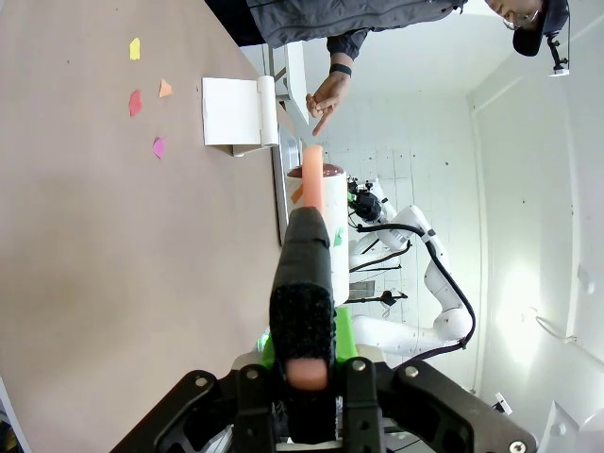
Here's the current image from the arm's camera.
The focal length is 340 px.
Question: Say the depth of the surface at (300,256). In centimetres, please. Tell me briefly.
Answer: The surface at (300,256) sits 10.4cm from the camera.

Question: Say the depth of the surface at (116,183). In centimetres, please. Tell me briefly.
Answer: The surface at (116,183) sits 26.1cm from the camera.

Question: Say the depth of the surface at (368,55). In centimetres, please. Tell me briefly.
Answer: The surface at (368,55) sits 307.3cm from the camera.

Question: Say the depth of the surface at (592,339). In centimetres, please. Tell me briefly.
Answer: The surface at (592,339) sits 165.8cm from the camera.

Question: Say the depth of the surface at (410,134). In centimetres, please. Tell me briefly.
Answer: The surface at (410,134) sits 392.8cm from the camera.

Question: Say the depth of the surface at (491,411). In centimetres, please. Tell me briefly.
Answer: The surface at (491,411) sits 7.7cm from the camera.

